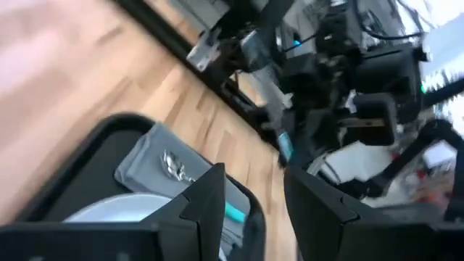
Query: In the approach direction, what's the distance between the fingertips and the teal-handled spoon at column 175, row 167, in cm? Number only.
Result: 25.1
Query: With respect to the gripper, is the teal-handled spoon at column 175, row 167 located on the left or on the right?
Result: left
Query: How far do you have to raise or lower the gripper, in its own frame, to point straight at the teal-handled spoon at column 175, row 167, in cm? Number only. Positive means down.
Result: 13.2
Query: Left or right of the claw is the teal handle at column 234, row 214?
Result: left
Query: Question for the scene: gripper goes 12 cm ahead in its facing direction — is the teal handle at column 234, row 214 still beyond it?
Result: Yep
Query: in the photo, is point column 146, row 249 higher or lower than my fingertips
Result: Lower
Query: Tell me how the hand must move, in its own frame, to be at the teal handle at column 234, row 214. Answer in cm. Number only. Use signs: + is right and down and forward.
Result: (-1.0, 23.4, 25.9)
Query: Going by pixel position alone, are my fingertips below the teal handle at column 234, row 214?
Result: Nope
